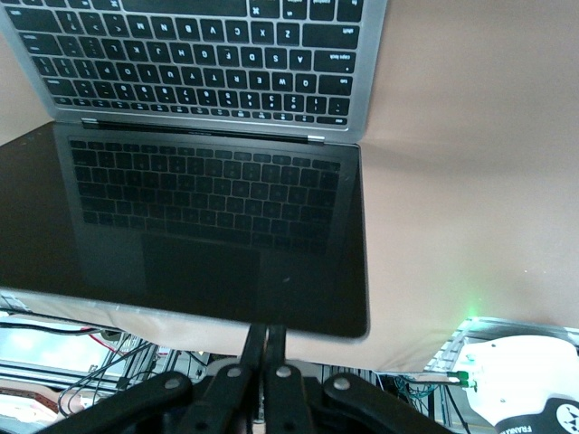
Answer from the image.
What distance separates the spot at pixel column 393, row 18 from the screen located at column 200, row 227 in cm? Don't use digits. twenty centimetres
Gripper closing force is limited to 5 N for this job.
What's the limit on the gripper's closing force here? 5 N
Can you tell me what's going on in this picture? An open laptop with a dark screen rests on a pale tabletop, seen upside down, with a black gripper at the bottom edge and cables and white robotic equipment beyond the table.
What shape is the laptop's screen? It is a rectangle with rounded corners.
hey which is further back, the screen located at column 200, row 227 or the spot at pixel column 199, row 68 the spot at pixel column 199, row 68
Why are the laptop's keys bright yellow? They aren't yellow; the keys are black with white lettering.
